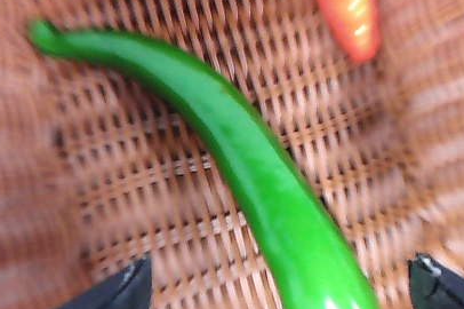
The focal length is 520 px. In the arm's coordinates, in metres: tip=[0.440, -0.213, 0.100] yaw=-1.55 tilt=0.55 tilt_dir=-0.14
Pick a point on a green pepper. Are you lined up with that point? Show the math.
Green pepper: pixel (250, 173)
Where the gripper would land: (270, 270)
Gap right in the picture ≈ -0.007 m
Gap up in the picture ≈ 0.033 m
Picture right, in the arm's axes = (cos(yaw), sin(yaw)) = (cos(-1.55), sin(-1.55)) = (0.021, -1.000)
Picture up, in the arm's axes = (-sin(yaw), cos(yaw)) = (1.000, 0.021)
Move = gap right · picture right + gap up · picture up = -0.007 · (0.021, -1.000) + 0.033 · (1.000, 0.021) = (0.033, 0.008) m
Target = tip + move = (0.440, -0.213) + (0.033, 0.008) = (0.473, -0.205) m
Length of the move = √(0.033² + 0.008²) = 0.034 m
Lined up (within 0.02 m)? 0.034 ≥ 0.02, so no
